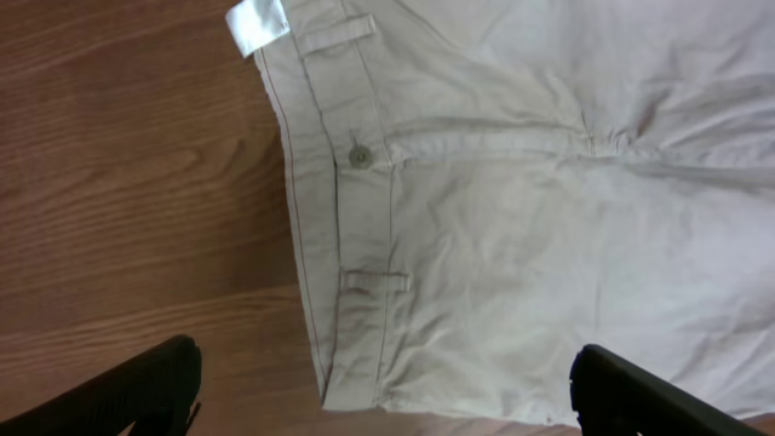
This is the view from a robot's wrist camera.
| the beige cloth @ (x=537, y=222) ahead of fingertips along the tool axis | 21.4 cm |
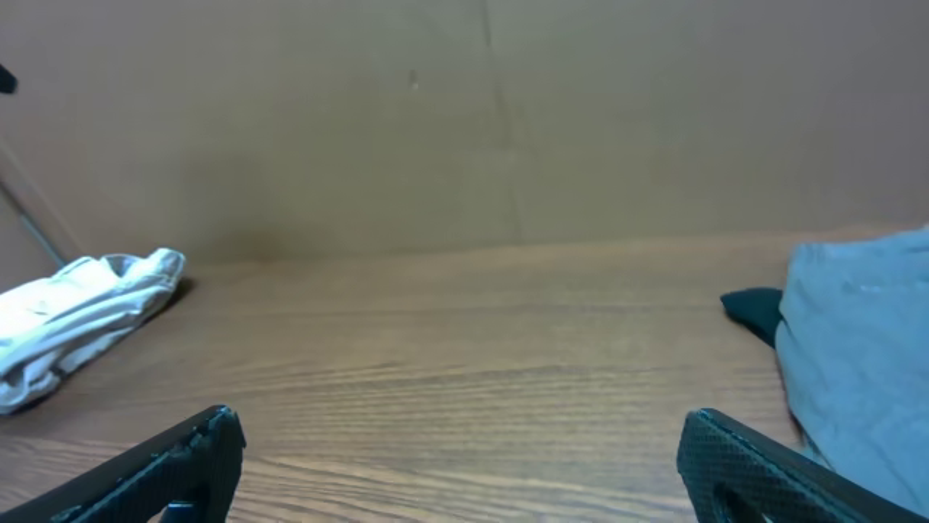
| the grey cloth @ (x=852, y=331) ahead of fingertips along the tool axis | 21.4 cm |
